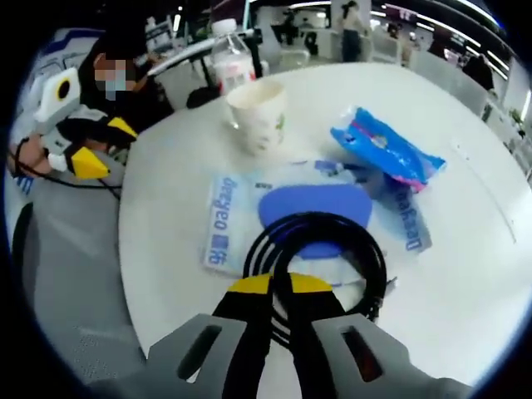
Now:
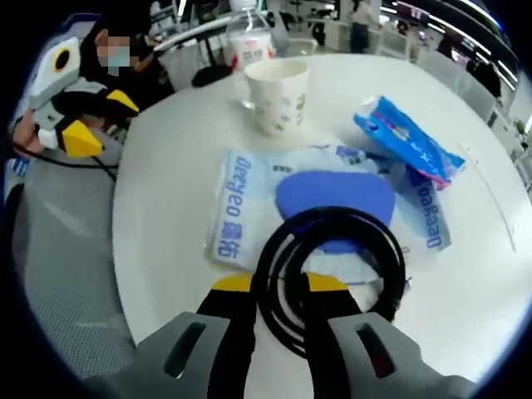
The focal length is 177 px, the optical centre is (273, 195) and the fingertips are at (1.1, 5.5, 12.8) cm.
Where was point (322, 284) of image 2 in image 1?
[305, 285]
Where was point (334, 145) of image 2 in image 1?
[312, 160]
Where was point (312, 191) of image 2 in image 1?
[291, 204]
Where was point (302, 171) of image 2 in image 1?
[283, 187]
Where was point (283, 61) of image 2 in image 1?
[261, 84]
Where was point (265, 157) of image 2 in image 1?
[248, 176]
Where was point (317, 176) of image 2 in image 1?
[296, 190]
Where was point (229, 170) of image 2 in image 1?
[215, 190]
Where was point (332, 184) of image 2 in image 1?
[310, 196]
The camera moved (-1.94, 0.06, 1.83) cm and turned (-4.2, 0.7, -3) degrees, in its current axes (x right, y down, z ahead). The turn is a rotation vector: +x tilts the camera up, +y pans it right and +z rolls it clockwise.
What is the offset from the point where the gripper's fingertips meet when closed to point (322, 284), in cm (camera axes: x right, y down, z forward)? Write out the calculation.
Match in image 1: (305, 285)
Lens distortion: too large to triangulate
Depth ~ 8.3 cm
Right of the camera ~ 2.6 cm
Down from the camera ~ 4.7 cm
From the fingertips = (right, down, depth) - fingertips = (2.6, 4.7, 8.3) - (1.1, 5.5, 12.8) = (1.5, -0.8, -4.5) cm
Between the fingers? maybe
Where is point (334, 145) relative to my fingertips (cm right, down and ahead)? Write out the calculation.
Match in image 1: (312, 160)
Lens distortion: too large to triangulate
Depth ~ 17.5 cm
Right of the camera ~ 6.4 cm
Down from the camera ~ -5.3 cm
From the fingertips = (right, down, depth) - fingertips = (6.4, -5.3, 17.5) - (1.1, 5.5, 12.8) = (5.3, -10.8, 4.7) cm
Between the fingers? no
